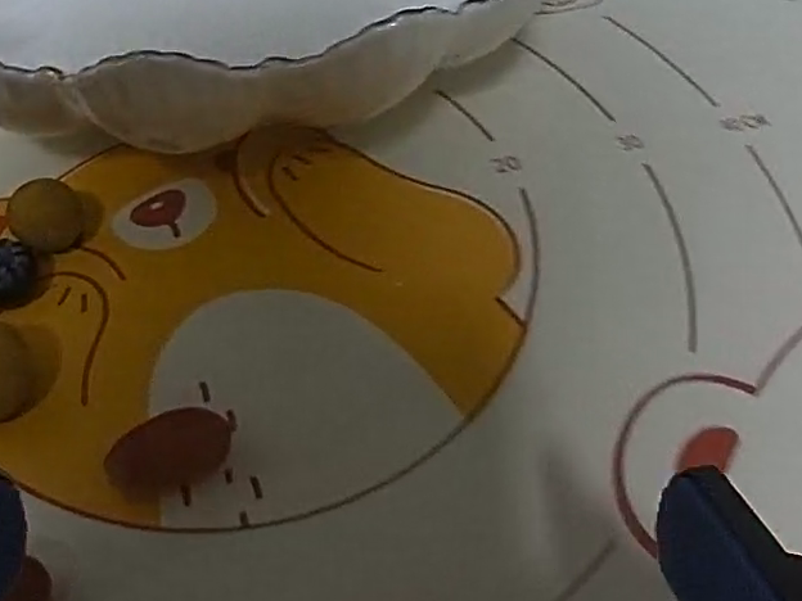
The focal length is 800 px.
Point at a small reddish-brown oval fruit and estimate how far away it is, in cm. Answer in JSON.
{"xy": [174, 447], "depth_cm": 17.9}
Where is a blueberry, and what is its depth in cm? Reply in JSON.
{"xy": [3, 272], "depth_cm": 21.0}
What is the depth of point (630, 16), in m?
0.324
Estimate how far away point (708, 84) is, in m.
0.293
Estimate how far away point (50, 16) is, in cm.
30.2
